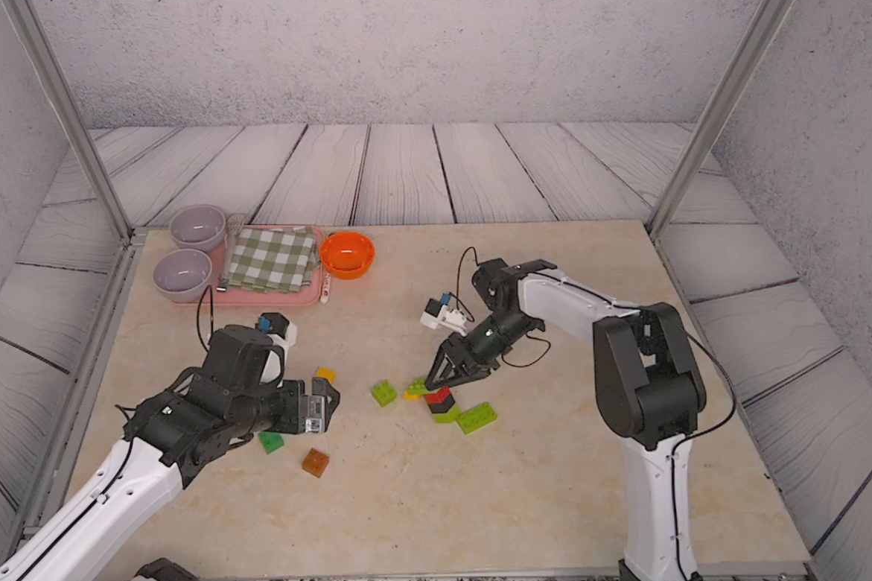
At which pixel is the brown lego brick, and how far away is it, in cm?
(313, 462), 88.3 cm
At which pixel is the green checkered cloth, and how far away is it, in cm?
(281, 259), 116.6 cm
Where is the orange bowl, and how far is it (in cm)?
(347, 255), 113.9 cm
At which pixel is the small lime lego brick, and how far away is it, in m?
(385, 393), 0.960 m
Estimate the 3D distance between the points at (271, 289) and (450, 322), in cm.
38.5
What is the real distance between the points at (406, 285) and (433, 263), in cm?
8.9
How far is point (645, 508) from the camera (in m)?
0.62
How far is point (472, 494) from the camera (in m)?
0.87
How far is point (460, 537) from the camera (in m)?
0.83
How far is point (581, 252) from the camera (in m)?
1.20
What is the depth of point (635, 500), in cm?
63.2
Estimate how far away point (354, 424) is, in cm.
94.6
